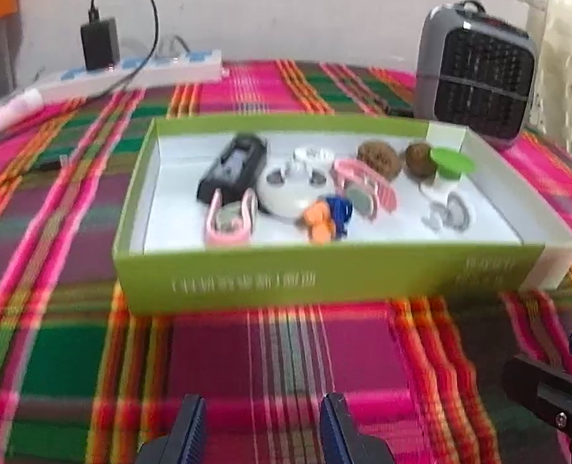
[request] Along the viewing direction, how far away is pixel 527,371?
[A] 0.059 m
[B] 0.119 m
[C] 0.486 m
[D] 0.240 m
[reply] B
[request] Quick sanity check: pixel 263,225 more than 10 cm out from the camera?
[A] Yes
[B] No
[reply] A
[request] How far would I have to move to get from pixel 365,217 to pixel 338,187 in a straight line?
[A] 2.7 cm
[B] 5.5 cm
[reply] A
